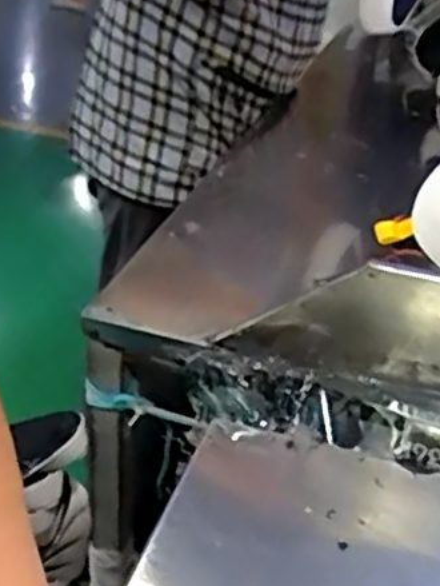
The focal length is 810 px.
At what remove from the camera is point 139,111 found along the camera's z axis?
42.08 inches

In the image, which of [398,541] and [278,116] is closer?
[398,541]

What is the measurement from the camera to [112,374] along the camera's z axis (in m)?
0.64

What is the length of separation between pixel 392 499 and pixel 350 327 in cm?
12.0

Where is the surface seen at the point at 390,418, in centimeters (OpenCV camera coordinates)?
(11.6, 8.5, 54.4)

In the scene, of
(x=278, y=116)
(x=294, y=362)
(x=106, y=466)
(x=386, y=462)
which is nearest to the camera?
(x=386, y=462)

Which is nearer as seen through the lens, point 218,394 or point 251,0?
point 218,394

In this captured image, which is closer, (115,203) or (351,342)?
(351,342)

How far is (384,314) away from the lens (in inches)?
20.61

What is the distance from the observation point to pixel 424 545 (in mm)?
453

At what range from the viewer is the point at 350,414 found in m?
0.55

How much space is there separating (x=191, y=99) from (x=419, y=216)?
17.09 inches

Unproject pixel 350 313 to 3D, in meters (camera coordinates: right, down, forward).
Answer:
(0.085, 0.014, 0.531)

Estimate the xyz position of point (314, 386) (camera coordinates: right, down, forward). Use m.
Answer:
(0.066, 0.066, 0.568)

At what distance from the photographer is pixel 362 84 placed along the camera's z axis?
6.669 ft

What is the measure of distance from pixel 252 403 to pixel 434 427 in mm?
127

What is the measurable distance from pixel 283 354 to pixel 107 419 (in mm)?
182

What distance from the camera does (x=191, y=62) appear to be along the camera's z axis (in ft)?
3.43

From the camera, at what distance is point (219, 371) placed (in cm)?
59.5

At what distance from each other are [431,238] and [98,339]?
1.004 ft

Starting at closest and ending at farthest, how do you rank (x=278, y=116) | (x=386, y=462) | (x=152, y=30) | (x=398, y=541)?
(x=398, y=541) < (x=386, y=462) < (x=152, y=30) < (x=278, y=116)

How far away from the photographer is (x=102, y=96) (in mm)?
1100

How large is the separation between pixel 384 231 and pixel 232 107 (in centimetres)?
41.0
